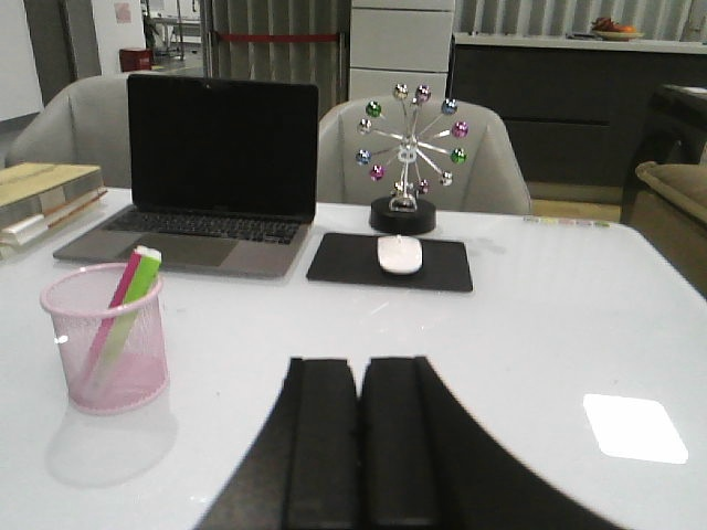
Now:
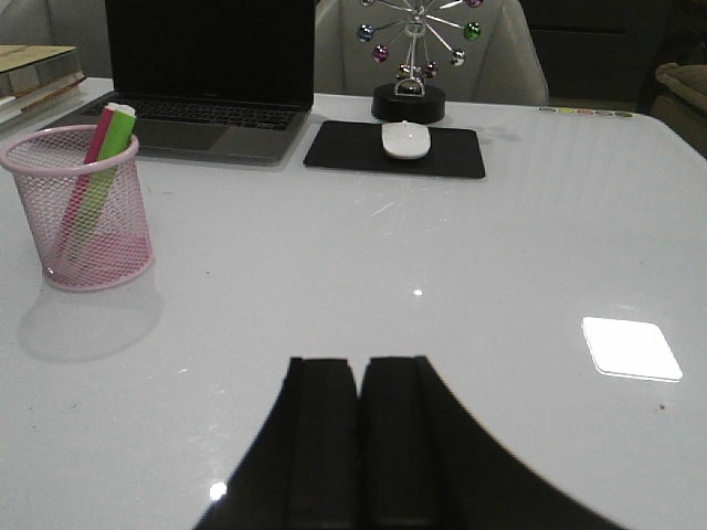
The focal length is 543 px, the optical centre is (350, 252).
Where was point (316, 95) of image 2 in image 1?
[318, 205]
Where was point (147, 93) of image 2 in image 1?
[163, 205]
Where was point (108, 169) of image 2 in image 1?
[134, 310]
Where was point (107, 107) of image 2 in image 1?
[135, 251]
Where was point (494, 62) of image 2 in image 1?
[481, 174]
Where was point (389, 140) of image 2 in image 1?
[384, 256]
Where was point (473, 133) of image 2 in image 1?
[462, 245]
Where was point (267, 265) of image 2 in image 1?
[272, 385]
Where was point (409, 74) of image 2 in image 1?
[402, 192]
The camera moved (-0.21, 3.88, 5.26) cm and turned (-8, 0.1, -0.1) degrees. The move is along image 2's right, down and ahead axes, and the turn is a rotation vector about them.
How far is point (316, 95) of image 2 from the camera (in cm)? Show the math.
Match in image 1: (318, 205)
Lens distortion: small
Without the rotation = (318, 205) rotated by (8, -0.1, 0.1) degrees = (316, 127)
Shift in y = 127 − 95 = 32 px
Pixels from centre = 127 − 252 = -125 px
Depth = (focal length × move down − pixels from centre × move ahead) ÷ shift = (543 × 3.88 − (-125) × 5.26) ÷ 32 = (2106.84 − (-657.5)) ÷ 32 = 2764.34 ÷ 32 = 86.4 cm
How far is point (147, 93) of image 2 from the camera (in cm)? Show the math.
Match in image 1: (163, 205)
Lens distortion: small
Without the rotation = (163, 205) rotated by (8, -0.1, 0.1) degrees = (158, 127)
Shift in y = 127 − 93 = 34 px
Pixels from centre = 127 − 252 = -125 px
Depth = (focal length × move down − pixels from centre × move ahead) ÷ shift = (543 × 3.88 − (-125) × 5.26) ÷ 34 = (2106.84 − (-657.5)) ÷ 34 = 2764.34 ÷ 34 = 81.3 cm
